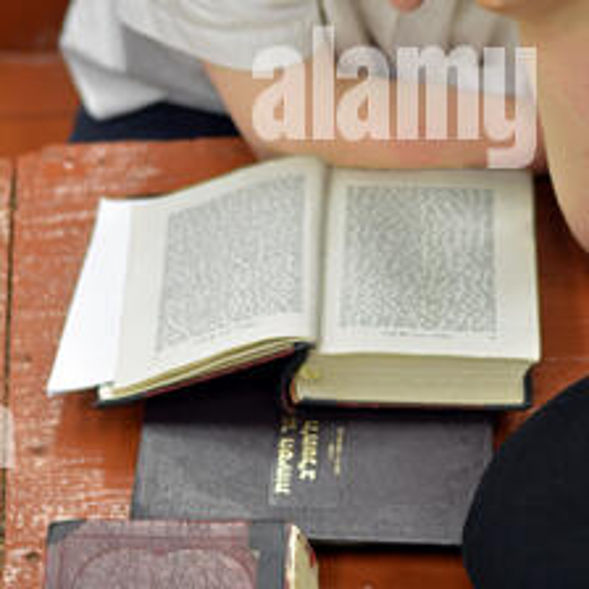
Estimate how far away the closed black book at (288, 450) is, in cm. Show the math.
Opposite edges: (140, 431), (478, 484)
Real span: about 30.9 cm
Span in the image = sqrt((478 - 140)^2 + (484 - 431)^2) = 342 px
Focal length: about 1400 px
Distance = focal length * real span / span in the image = 1400 * 30.9 / 342 = 126.5 cm
